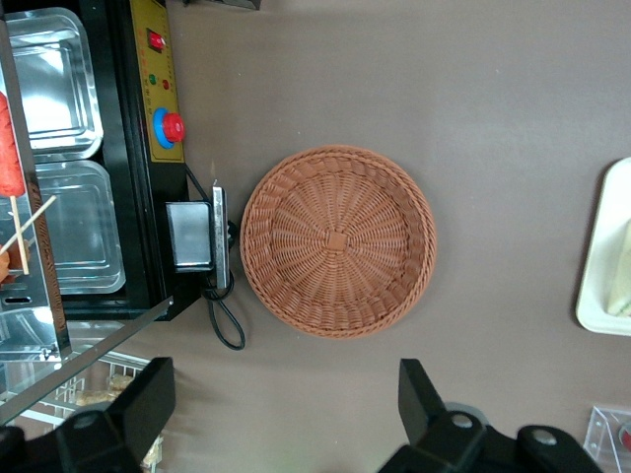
What's the depth to the spot at pixel (x=76, y=41)?
Answer: 49.9 cm
The spot at pixel (x=561, y=214) and the basket at (x=337, y=241): distance?
Answer: 33.8 cm
Verify: the spot at pixel (x=42, y=389) has smaller depth from the camera than the spot at pixel (x=561, y=214). Yes or no?
Answer: Yes
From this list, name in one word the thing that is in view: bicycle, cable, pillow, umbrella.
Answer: cable
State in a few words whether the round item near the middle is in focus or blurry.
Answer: in focus
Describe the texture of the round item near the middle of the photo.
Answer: woven wicker
